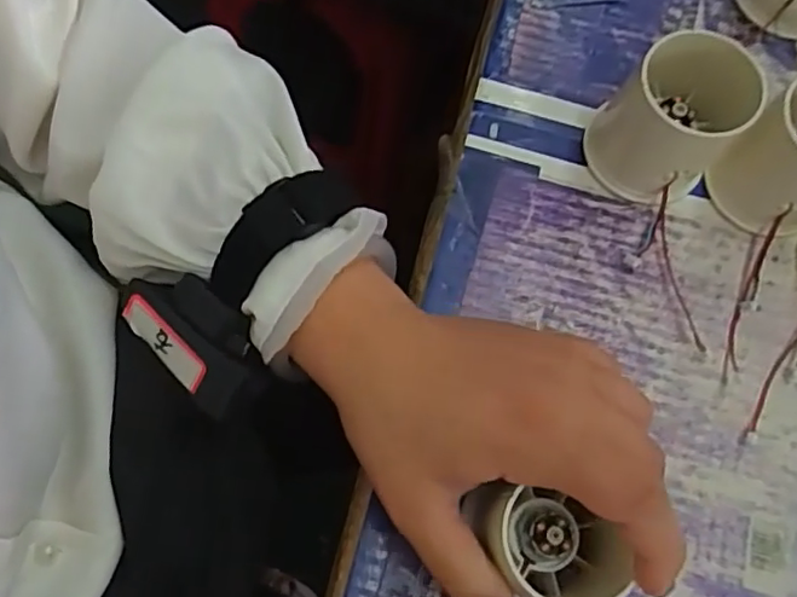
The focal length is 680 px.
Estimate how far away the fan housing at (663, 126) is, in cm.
29.9
